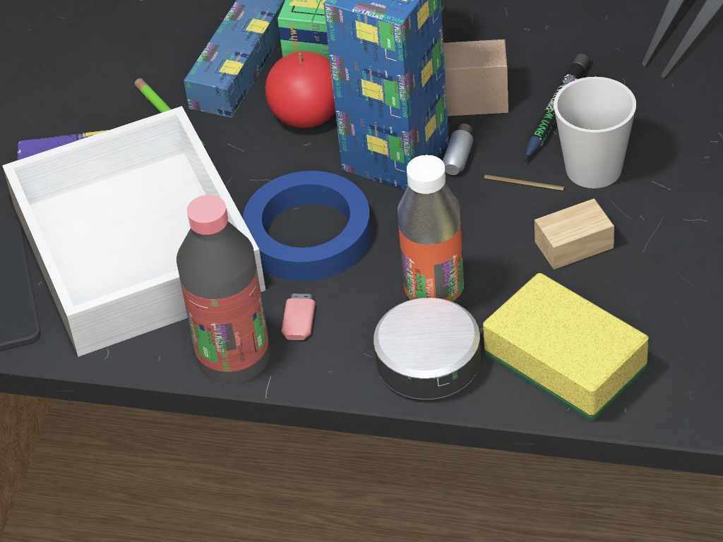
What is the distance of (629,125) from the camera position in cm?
170.1

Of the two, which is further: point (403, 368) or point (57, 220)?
point (57, 220)

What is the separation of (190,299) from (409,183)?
7.62 inches

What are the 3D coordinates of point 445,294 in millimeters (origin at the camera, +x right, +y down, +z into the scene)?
(69, 19, 1640)

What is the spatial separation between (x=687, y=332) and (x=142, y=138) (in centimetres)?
51.2

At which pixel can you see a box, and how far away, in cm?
(387, 84), 167.7 cm

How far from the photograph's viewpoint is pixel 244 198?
177.2 centimetres

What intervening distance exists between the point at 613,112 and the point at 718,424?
1.051 ft

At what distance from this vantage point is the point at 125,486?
8.314 feet

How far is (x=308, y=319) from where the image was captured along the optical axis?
1.657 metres

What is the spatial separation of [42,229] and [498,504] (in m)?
0.903

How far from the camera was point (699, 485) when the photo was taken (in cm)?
247.1

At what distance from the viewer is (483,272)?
5.548 feet

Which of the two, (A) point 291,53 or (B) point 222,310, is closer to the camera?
(B) point 222,310

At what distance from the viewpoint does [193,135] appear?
69.18 inches

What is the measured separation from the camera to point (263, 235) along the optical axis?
1.706 m

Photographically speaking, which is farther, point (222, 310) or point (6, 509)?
point (6, 509)

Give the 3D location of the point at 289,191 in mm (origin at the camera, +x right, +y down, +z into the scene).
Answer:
(-62, -69, 1746)
